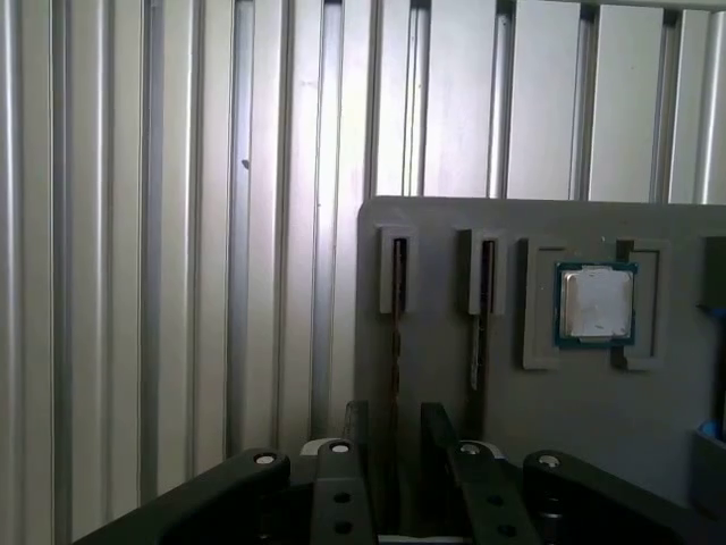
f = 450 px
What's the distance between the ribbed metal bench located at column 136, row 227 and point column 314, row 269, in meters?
As the crow flies, the ribbed metal bench located at column 136, row 227 to point column 314, row 269 is 0.083 meters.
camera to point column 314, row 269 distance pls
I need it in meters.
Measured from the camera, point column 314, row 269 is 0.206 meters away.
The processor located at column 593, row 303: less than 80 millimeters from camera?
no
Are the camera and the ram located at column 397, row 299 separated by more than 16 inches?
no
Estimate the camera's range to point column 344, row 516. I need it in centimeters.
Relative to the camera, point column 344, row 516 sits at a depth of 8.4 centimeters.
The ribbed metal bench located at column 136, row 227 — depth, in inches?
The ribbed metal bench located at column 136, row 227 sits 8.0 inches from the camera.
